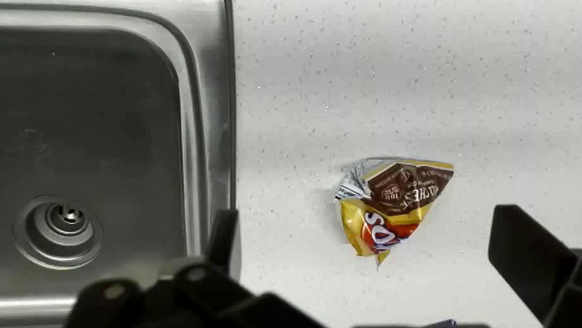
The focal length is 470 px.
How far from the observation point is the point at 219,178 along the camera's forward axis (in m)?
0.45

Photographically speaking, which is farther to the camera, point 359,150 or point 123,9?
point 359,150

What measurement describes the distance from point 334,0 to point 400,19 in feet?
0.20

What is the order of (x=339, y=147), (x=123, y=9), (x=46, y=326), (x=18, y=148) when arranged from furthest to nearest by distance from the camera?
(x=46, y=326) > (x=18, y=148) > (x=339, y=147) > (x=123, y=9)

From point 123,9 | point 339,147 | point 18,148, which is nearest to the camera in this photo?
point 123,9

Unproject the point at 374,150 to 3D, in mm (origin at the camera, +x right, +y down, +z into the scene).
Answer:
(80, -12, 456)

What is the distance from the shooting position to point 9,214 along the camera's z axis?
0.59 meters

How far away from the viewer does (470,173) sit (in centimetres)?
47.5

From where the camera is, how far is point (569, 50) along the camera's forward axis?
0.44 meters

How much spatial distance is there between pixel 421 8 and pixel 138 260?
1.554 ft

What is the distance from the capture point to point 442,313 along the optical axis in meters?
0.56

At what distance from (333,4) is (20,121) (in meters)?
0.38

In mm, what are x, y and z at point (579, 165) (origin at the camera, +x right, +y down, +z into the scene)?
(295, 2, 490)

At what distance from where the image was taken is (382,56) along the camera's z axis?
416mm

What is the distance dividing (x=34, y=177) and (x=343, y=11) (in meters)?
0.43

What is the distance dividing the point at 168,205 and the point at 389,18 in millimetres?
358

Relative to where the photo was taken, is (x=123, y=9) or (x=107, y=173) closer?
(x=123, y=9)

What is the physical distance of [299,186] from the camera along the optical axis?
1.516ft

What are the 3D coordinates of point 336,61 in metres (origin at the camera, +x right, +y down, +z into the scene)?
(0.039, -0.089, 0.412)

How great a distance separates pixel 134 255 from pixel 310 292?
25.9 cm

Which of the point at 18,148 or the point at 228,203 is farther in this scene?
the point at 18,148

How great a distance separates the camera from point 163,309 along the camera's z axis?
110 mm

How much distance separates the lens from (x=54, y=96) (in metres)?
0.52
